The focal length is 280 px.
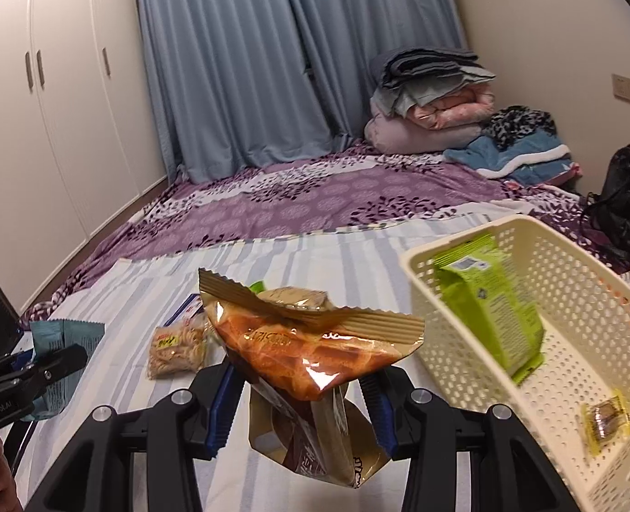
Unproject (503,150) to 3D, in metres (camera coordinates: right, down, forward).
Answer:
(0.783, -0.445, 0.917)

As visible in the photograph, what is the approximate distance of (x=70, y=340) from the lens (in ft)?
0.44

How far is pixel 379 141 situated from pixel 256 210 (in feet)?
2.42

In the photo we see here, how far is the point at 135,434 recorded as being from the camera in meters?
0.06

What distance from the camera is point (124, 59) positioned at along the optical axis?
3.096 feet

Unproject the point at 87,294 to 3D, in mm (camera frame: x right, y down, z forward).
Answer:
(-601, 94, 560)

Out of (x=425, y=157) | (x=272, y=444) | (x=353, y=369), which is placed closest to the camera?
(x=353, y=369)

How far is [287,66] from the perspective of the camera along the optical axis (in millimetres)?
1212

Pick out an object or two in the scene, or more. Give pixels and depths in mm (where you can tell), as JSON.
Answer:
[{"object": "green snack bag", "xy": [490, 308], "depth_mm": 204}, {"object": "cream perforated basket", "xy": [613, 349]}, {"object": "tan-and-orange snack bag", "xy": [303, 349], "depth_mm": 83}, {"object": "striped bedsheet", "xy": [257, 495], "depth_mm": 164}, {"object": "small yellow-wrapped sweet", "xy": [606, 420]}]

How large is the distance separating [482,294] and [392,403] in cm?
18.1

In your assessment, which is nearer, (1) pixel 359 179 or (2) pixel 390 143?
(1) pixel 359 179

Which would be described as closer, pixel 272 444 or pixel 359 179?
pixel 272 444

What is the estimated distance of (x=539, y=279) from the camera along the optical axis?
0.25m

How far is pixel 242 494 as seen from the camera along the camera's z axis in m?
0.17

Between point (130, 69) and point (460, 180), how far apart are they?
1.67 meters

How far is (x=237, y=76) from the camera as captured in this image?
1.24m

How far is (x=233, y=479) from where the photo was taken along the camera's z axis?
17.9 cm

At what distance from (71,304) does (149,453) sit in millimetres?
771
